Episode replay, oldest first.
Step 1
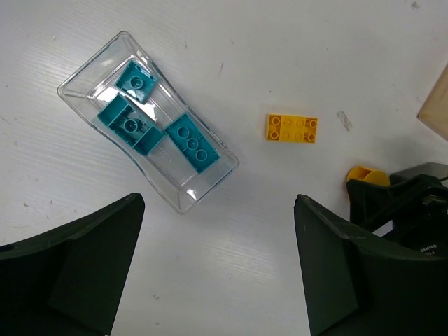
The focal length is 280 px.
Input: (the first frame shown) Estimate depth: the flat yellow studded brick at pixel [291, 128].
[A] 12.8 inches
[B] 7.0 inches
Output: [A] 12.8 inches
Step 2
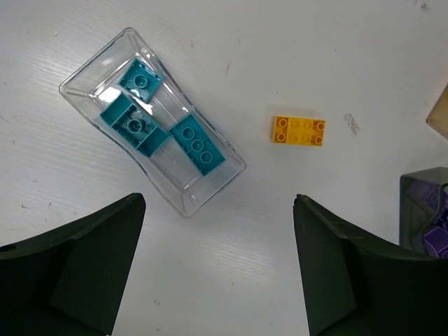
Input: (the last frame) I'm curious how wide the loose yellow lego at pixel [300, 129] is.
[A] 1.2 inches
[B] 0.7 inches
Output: [A] 1.2 inches
